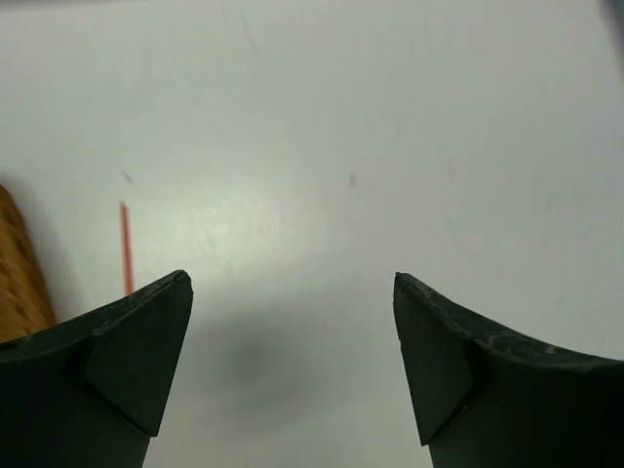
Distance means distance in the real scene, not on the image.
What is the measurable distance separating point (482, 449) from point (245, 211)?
0.284 metres

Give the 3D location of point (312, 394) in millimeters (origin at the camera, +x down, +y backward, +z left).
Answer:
(139, -339, -7)

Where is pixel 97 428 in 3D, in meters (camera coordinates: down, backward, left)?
(0.043, -0.085, 0.046)

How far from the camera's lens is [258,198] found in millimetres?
342

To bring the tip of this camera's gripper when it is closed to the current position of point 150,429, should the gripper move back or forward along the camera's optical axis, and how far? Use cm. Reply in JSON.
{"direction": "back", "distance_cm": 3.7}

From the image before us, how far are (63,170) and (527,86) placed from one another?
0.461m

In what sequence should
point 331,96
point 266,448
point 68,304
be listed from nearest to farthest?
1. point 68,304
2. point 266,448
3. point 331,96

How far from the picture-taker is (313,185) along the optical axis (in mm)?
353

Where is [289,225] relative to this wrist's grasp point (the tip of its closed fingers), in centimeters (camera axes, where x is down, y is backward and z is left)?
(-2.8, -19.6, 0.9)

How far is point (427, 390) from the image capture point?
10.7cm

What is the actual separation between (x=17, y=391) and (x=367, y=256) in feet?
1.031

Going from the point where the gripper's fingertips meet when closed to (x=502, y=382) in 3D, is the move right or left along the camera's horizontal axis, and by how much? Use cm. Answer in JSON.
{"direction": "right", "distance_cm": 4.0}

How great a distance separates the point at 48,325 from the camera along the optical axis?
11.11 inches

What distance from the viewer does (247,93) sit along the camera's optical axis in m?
0.346

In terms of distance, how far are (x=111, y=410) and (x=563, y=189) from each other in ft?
1.513

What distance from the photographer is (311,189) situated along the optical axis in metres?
0.352

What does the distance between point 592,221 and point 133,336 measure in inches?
18.69

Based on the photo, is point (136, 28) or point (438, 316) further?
point (136, 28)

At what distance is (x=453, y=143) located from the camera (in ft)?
1.261

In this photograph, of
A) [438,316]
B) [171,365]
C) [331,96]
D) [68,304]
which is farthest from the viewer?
[331,96]

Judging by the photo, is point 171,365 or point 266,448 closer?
point 171,365

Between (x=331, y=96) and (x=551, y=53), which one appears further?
(x=551, y=53)

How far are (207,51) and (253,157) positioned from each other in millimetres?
104

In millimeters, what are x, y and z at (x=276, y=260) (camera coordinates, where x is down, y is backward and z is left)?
(21, -341, 25)

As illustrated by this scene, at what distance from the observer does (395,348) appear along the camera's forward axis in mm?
357

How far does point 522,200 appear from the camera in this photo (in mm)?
395

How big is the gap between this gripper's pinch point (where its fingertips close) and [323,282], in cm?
20.1
